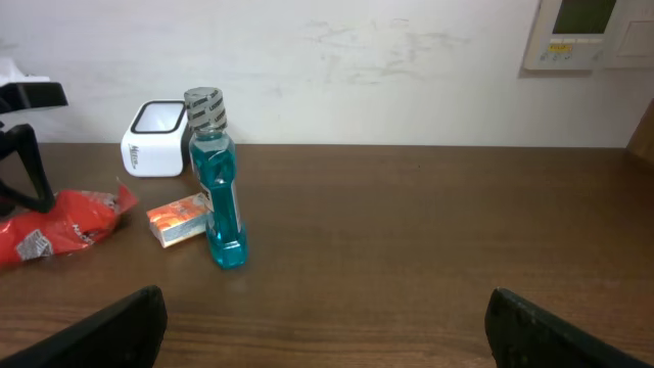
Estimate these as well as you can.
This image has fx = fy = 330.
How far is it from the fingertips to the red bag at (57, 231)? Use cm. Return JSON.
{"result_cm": 37.2}

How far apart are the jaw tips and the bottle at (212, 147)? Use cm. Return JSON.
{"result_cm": 21.6}

